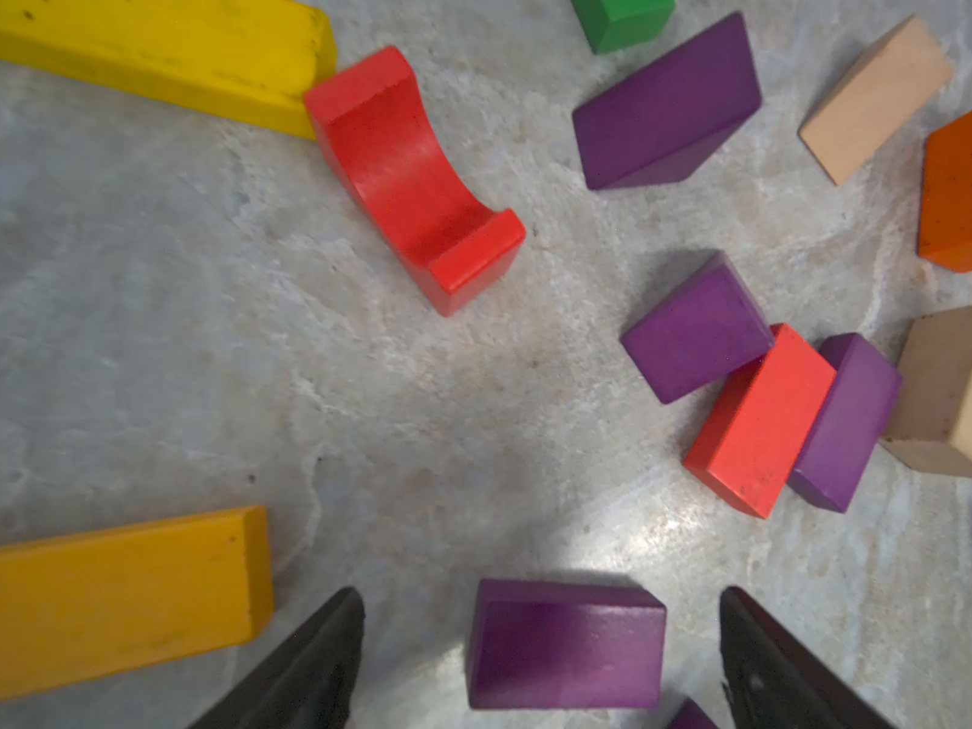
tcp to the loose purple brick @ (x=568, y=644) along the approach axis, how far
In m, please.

about 0.010 m

